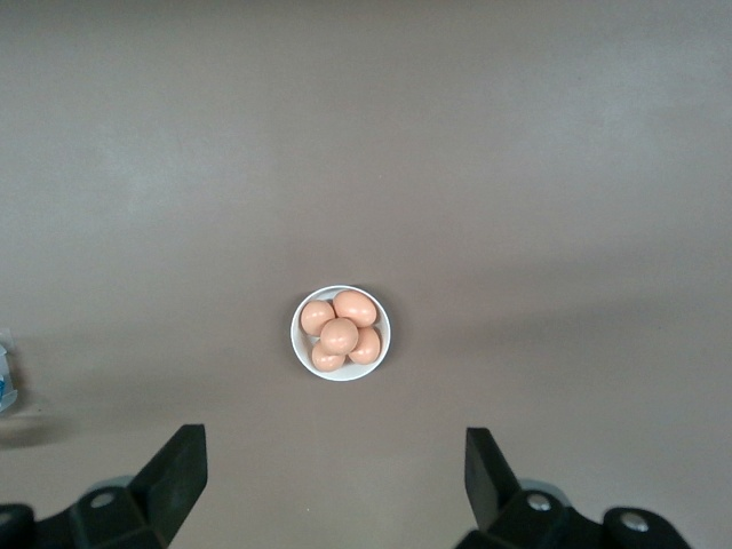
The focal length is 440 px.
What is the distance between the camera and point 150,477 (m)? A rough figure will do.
0.12 meters
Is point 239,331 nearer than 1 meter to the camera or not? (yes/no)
yes
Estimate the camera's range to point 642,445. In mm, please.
604 millimeters
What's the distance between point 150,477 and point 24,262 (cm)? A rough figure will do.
59 centimeters
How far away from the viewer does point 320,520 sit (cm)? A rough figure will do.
62 centimeters
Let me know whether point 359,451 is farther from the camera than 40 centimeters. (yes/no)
yes
